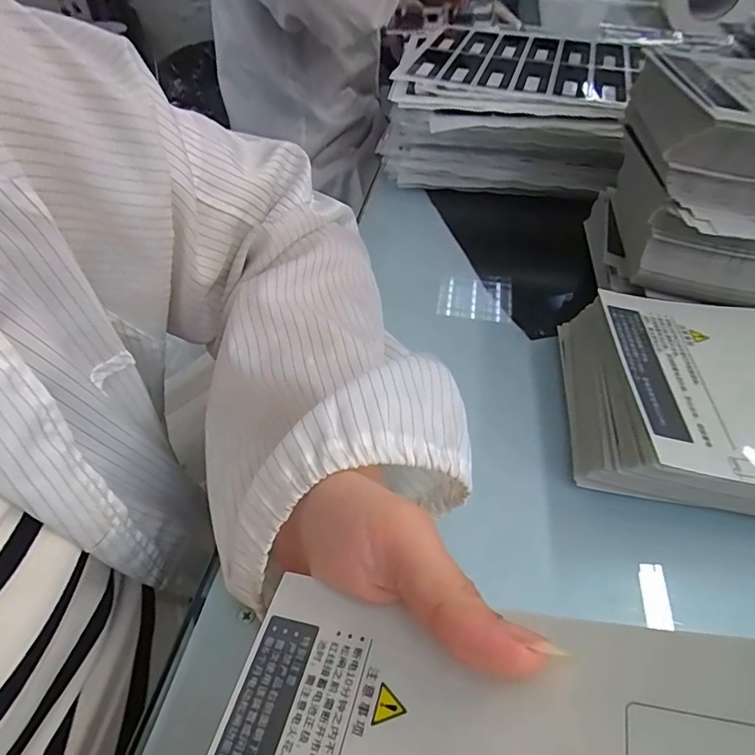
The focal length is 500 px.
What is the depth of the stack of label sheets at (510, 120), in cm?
49.9
